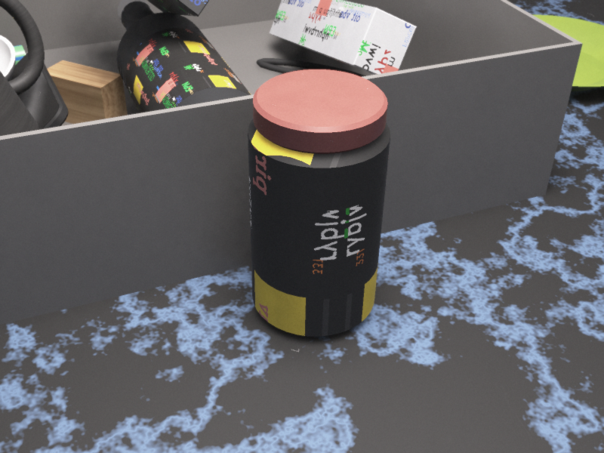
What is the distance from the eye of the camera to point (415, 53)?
0.701 m

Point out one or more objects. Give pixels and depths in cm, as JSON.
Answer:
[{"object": "block", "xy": [89, 92], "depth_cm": 61.6}]

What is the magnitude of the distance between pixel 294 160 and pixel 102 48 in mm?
469

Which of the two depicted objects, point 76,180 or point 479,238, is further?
point 479,238

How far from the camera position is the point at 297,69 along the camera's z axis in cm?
74.0

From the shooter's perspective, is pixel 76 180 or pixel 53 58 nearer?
pixel 76 180

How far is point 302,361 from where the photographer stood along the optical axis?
0.431 meters

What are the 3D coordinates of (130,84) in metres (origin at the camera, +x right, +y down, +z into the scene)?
(-0.129, -0.107, 0.574)

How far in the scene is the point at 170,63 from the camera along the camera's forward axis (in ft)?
1.756

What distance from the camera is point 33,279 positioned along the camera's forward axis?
0.442 metres

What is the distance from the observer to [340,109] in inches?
14.91

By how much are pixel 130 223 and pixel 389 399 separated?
179 millimetres

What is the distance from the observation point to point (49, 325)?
45.1cm

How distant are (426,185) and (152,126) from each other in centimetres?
19.9

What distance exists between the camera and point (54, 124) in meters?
0.527

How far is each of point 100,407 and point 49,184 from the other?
0.402 feet

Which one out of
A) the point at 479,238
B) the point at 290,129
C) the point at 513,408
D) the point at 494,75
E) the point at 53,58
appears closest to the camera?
the point at 290,129

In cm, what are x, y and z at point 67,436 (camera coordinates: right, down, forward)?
(-11.9, 10.6, 38.6)
